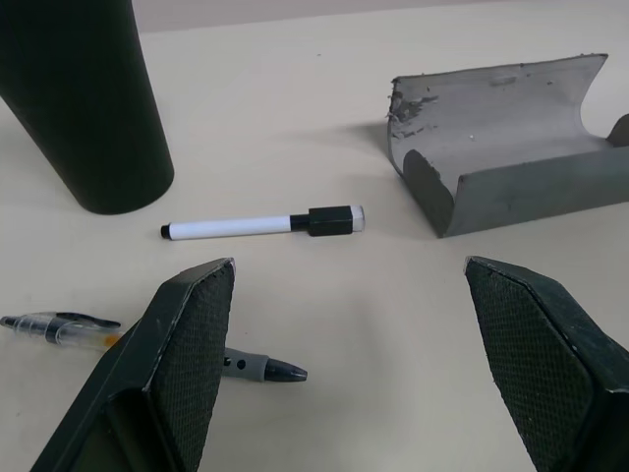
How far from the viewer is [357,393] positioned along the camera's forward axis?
0.486ft

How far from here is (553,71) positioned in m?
0.261

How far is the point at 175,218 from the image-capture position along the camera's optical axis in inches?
8.97

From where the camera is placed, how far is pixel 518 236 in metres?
0.211

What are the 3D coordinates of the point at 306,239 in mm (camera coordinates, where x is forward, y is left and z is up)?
(212, 6, -1)

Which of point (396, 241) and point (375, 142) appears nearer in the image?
point (396, 241)

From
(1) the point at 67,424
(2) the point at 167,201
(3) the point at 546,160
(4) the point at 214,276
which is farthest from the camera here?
(2) the point at 167,201

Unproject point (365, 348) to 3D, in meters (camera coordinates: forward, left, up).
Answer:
(0.163, -0.020, -0.047)

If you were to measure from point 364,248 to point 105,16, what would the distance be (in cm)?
16.2

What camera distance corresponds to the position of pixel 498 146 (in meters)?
0.272

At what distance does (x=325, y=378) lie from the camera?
0.506 ft

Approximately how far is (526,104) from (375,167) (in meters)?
0.125

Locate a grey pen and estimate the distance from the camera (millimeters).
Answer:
[259, 368], 153 millimeters

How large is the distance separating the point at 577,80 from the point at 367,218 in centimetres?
18.9

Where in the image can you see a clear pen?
[55, 327]

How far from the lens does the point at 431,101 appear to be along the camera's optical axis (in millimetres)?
257

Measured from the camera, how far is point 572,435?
0.203 ft

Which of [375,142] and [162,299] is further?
[375,142]

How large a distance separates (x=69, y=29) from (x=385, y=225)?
0.572 ft
